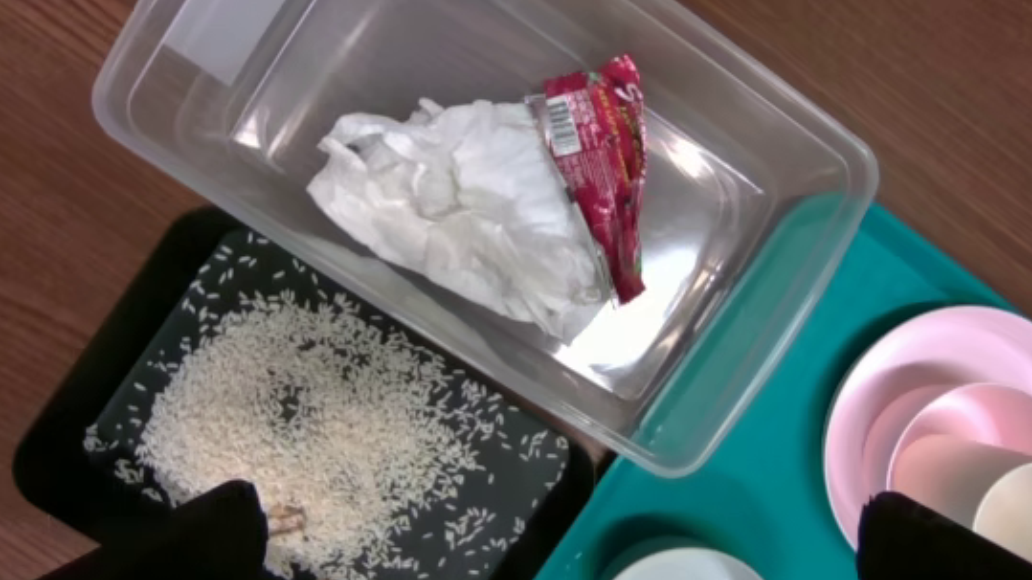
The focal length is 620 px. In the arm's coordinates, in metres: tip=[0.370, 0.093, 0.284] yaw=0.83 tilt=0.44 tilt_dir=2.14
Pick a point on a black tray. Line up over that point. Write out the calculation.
Black tray: at (71, 487)
Spot straight below the gripper: (509, 335)
Error right in the picture ≈ -0.252 m
Error up in the picture ≈ -0.087 m
Picture right, in the arm's axes = (cos(yaw), sin(yaw)) = (cos(0.83), sin(0.83)) = (0.675, 0.738)
Picture up, in the arm's axes = (-sin(yaw), cos(yaw)) = (-0.738, 0.675)
Move = error right * picture right + error up * picture up = -0.252 * (0.675, 0.738) + (-0.087) * (-0.738, 0.675) = (-0.106, -0.245) m
Goal = tip + move = (0.370, 0.093) + (-0.106, -0.245) = (0.264, -0.152) m
Distance to move = sqrt((-0.106)^2 + (-0.245)^2) = 0.267 m
Already lined up (within 0.02 m)? 0.267 >= 0.02, so no
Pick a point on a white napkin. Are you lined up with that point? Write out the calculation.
White napkin: at (437, 186)
Spot straight below the gripper: (509, 335)
Error right in the picture ≈ -0.040 m
Error up in the picture ≈ 0.085 m
Picture right, in the arm's axes = (cos(yaw), sin(yaw)) = (cos(0.83), sin(0.83)) = (0.675, 0.738)
Picture up, in the arm's axes = (-sin(yaw), cos(yaw)) = (-0.738, 0.675)
Move = error right * picture right + error up * picture up = -0.040 * (0.675, 0.738) + 0.085 * (-0.738, 0.675) = (-0.090, 0.028) m
Goal = tip + move = (0.370, 0.093) + (-0.090, 0.028) = (0.280, 0.121) m
Distance to move = sqrt((-0.090)^2 + 0.028^2) = 0.094 m
Lined up (within 0.02 m)? 0.094 >= 0.02, so no
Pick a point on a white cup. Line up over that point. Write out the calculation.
White cup: at (1019, 498)
Spot straight below the gripper: (509, 335)
Error right in the picture ≈ 0.259 m
Error up in the picture ≈ -0.076 m
Picture right, in the arm's axes = (cos(yaw), sin(yaw)) = (cos(0.83), sin(0.83)) = (0.675, 0.738)
Picture up, in the arm's axes = (-sin(yaw), cos(yaw)) = (-0.738, 0.675)
Move = error right * picture right + error up * picture up = 0.259 * (0.675, 0.738) + (-0.076) * (-0.738, 0.675) = (0.231, 0.140) m
Goal = tip + move = (0.370, 0.093) + (0.231, 0.140) = (0.601, 0.233) m
Distance to move = sqrt(0.231^2 + 0.140^2) = 0.270 m
Already lined up (within 0.02 m)? 0.270 >= 0.02, so no
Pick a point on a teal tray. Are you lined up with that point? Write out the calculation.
Teal tray: at (747, 506)
Spot straight below the gripper: (509, 335)
Error right in the picture ≈ 0.154 m
Error up in the picture ≈ -0.112 m
Picture right, in the arm's axes = (cos(yaw), sin(yaw)) = (cos(0.83), sin(0.83)) = (0.675, 0.738)
Picture up, in the arm's axes = (-sin(yaw), cos(yaw)) = (-0.738, 0.675)
Move = error right * picture right + error up * picture up = 0.154 * (0.675, 0.738) + (-0.112) * (-0.738, 0.675) = (0.187, 0.038) m
Goal = tip + move = (0.370, 0.093) + (0.187, 0.038) = (0.557, 0.131) m
Distance to move = sqrt(0.187^2 + 0.038^2) = 0.191 m
Lined up (within 0.02 m)? 0.191 >= 0.02, so no
